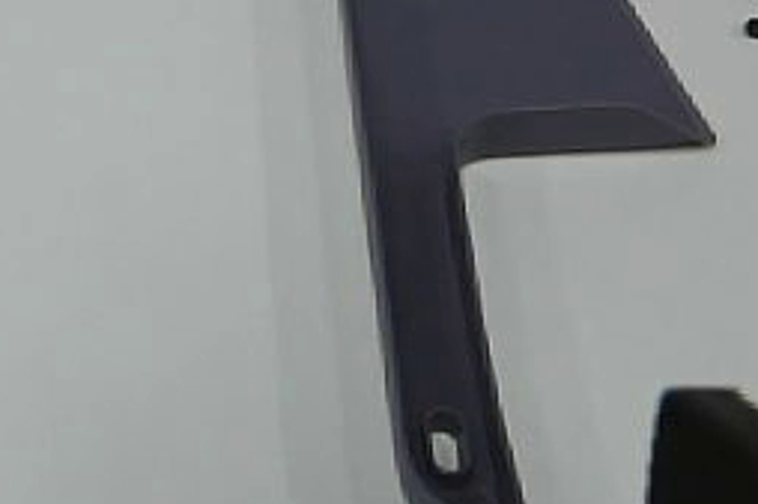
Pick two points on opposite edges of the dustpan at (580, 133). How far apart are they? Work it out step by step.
Physical size ≈ 10.7 cm
Edge pixels: (361, 161), (701, 118)
Size in pixels = √((701 − 361)² + (161 − 118)²) = 343 px
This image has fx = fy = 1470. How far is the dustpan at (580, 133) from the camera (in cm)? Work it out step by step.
Distance = focal length × physical size ÷ size in pixels = 1470 × 10.7 ÷ 343 = 45.9 cm
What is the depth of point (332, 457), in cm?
38.9
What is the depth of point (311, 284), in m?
0.426
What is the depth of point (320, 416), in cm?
39.7
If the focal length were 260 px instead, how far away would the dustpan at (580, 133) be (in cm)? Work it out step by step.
Distance = focal length × physical size ÷ size in pixels = 260 × 10.7 ÷ 343 = 8.1 cm
